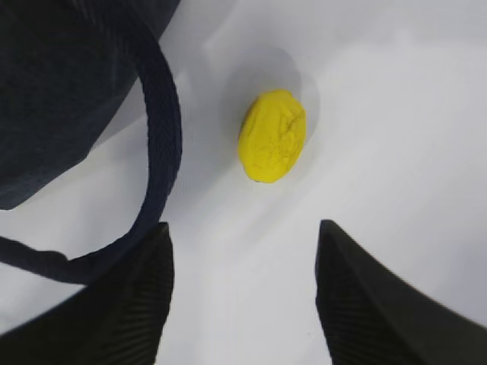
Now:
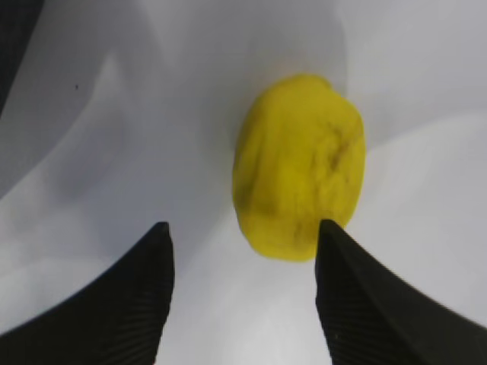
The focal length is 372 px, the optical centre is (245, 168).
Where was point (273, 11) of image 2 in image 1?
[264, 88]
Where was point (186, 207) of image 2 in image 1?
[214, 183]
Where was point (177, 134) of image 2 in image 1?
[214, 143]
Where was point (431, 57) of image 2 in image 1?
[337, 112]
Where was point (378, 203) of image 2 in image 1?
[315, 185]
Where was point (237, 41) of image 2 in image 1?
[247, 100]
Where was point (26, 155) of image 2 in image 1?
[135, 150]
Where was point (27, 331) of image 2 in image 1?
on the gripper
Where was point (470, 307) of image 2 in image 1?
[370, 251]
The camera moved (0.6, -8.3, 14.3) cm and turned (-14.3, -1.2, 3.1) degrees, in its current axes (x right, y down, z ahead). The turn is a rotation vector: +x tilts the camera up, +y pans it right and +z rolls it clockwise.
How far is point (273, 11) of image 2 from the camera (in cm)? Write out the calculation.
In image 1: (264, 88)
Lens distortion: small
With the camera's turn undone = (264, 88) rotated by (14.3, 1.2, -3.1) degrees = (267, -18)
Shift in y = -18 - 11 = -29 px
Pixels from centre = -18 - 168 = -186 px
Depth = (focal length * move down - pixels from centre * move ahead) / shift = (372 * (-8.3) - (-186) * 14.3) / (-29) = (-3087.6 - (-2659.8)) / (-29) = -427.8 / (-29) = 14.8 cm
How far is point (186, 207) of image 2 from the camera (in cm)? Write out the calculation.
In image 1: (214, 183)
Lens distortion: small
With the camera's turn undone = (214, 183) rotated by (14.3, 1.2, -3.1) degrees = (220, 91)
Shift in y = 91 - 207 = -116 px
Pixels from centre = 91 - 168 = -77 px
Depth = (focal length * move down - pixels from centre * move ahead) / shift = (372 * (-8.3) - (-77) * 14.3) / (-116) = (-3087.6 - (-1101.1)) / (-116) = -1986.5 / (-116) = 17.1 cm
